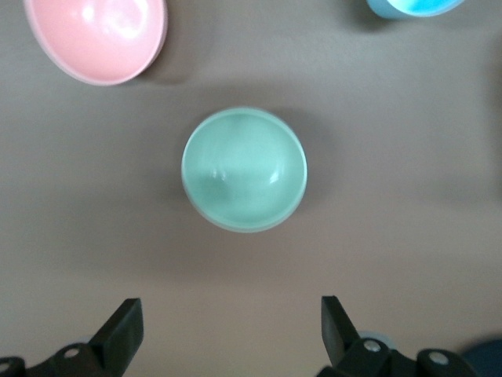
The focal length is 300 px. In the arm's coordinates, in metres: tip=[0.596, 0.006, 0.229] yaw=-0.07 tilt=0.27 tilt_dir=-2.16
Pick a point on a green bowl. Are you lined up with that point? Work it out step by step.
Green bowl: pixel (245, 162)
Spot straight below the gripper: (267, 175)
Error right in the picture ~ -0.027 m
Error up in the picture ~ 0.015 m
Picture right, in the arm's axes = (cos(yaw), sin(yaw)) = (cos(-0.07), sin(-0.07)) = (0.998, -0.070)
Picture up, in the arm's axes = (-sin(yaw), cos(yaw)) = (0.070, 0.998)
Move = error right * picture right + error up * picture up = -0.027 * (0.998, -0.070) + 0.015 * (0.070, 0.998) = (-0.026, 0.017) m
Target = tip + move = (0.596, 0.006) + (-0.026, 0.017) = (0.570, 0.023) m
Length of the move = sqrt((-0.026)**2 + 0.017**2) = 0.031 m
Lined up (within 0.02 m)? 0.031 >= 0.02, so no
